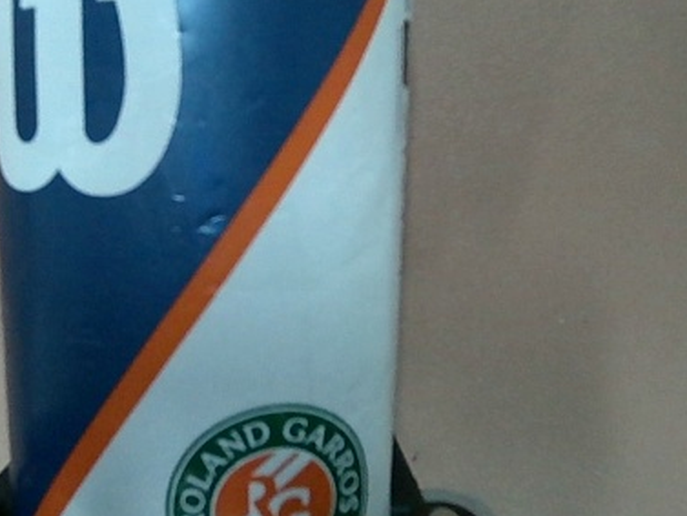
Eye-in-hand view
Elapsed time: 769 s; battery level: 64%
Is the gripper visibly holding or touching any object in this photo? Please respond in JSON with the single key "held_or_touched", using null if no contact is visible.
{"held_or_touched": null}
Distance from camera to the blue-and-white Wilson can @ (203, 216): does it exceed 0.16 m?
No.
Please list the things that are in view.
A tennis ball can, a beige surface and some dark parts at the bottom edge
Camera-wise, the point at (522, 208) or the point at (164, 303), which is closer?
The point at (164, 303).
The point at (522, 208) and the blue-and-white Wilson can @ (203, 216): distance? Roughly is fine.
0.10 m.
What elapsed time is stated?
769 s
Depth estimate for the point at (536, 281), please. Roughly is fine.
0.18 m.
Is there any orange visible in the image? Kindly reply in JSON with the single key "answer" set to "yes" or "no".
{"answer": "yes"}
